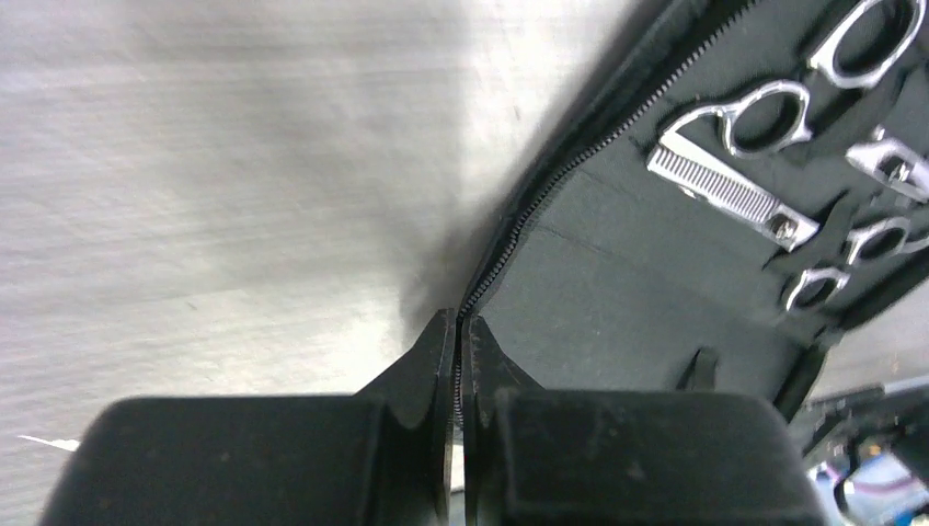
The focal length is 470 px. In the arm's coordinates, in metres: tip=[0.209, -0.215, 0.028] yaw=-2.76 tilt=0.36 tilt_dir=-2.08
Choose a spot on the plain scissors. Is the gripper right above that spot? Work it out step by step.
Plain scissors: pixel (824, 59)
Spot straight below the gripper: (440, 287)
Error right in the image ≈ 0.119 m
Error up in the image ≈ 0.070 m
Image right, in the arm's axes = (cos(yaw), sin(yaw)) = (cos(-2.76), sin(-2.76)) = (-0.928, -0.372)
Image up, in the arm's axes = (-sin(yaw), cos(yaw)) = (0.372, -0.928)
Move = error right × image right + error up × image up = 0.119 × (-0.928, -0.372) + 0.070 × (0.372, -0.928) = (-0.084, -0.109) m
Goal = tip + move = (0.209, -0.215) + (-0.084, -0.109) = (0.125, -0.324) m
Distance to move = √((-0.084)² + (-0.109)²) = 0.138 m
Lined up (within 0.02 m)? 0.138 ≥ 0.02, so no
